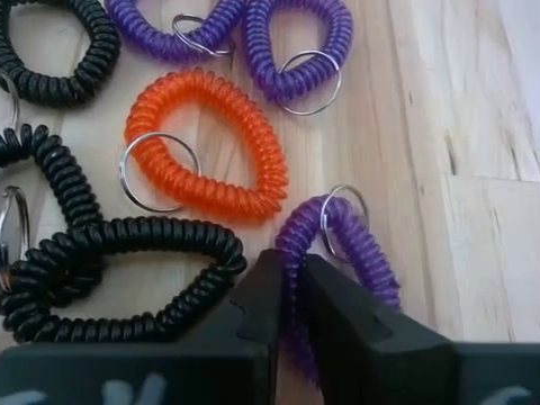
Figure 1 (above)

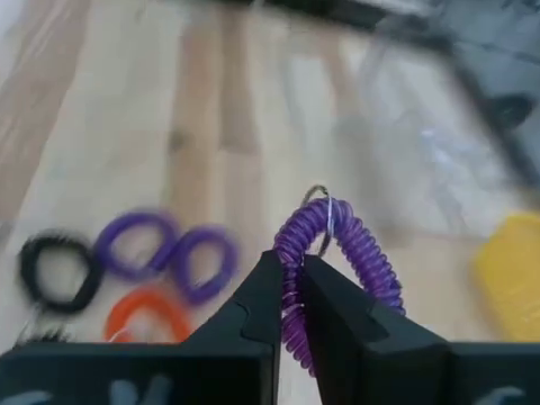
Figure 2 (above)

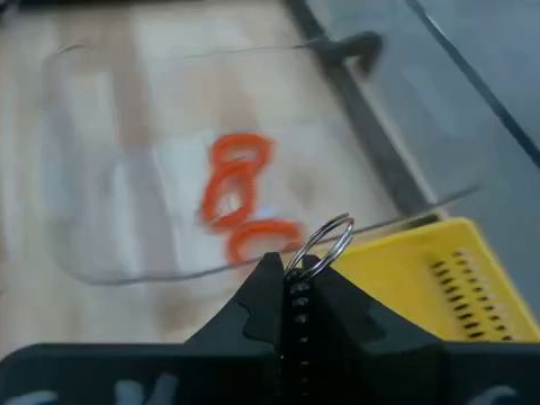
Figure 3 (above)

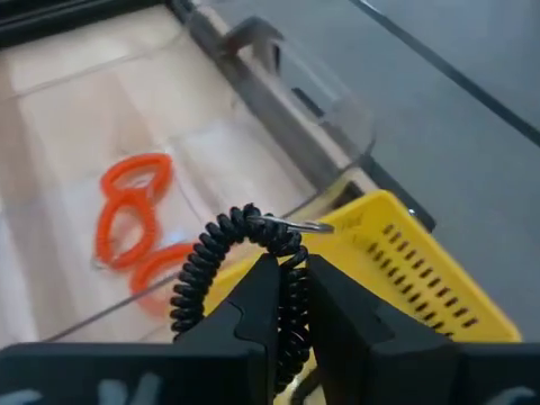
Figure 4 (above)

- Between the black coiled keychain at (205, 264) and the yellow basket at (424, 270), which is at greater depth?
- The yellow basket
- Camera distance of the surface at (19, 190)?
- Approx. 283 millimeters
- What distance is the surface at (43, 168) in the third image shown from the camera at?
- Approx. 293 millimeters
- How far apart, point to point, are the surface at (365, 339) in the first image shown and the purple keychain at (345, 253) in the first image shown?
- Approx. 40 millimeters
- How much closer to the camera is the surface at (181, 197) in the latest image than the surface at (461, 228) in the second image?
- 61 millimeters
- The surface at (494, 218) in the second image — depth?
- Approx. 373 millimeters
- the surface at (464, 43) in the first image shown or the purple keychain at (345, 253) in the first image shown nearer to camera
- The purple keychain at (345, 253) in the first image shown
